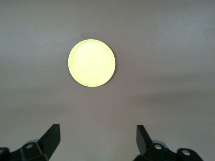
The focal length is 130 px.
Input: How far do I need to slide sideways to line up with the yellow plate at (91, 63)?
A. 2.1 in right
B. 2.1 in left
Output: B
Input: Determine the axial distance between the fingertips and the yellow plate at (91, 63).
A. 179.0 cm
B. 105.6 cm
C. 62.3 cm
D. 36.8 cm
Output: D
